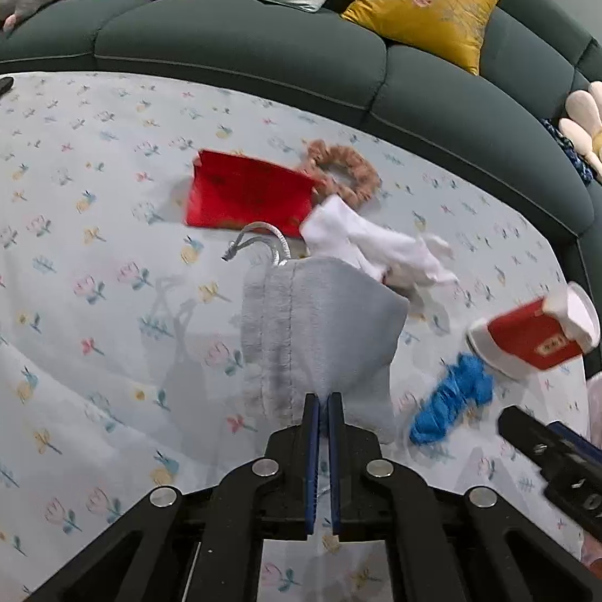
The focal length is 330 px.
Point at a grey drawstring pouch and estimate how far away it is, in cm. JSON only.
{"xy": [320, 327], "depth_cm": 12.3}
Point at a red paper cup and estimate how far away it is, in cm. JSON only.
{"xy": [557, 327], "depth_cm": 18.1}
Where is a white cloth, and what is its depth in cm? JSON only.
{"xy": [335, 230], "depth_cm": 19.4}
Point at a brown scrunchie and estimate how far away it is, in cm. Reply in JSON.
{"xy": [365, 178], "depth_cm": 25.9}
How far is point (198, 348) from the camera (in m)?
0.177
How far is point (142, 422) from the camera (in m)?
0.149
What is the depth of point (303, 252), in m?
0.227
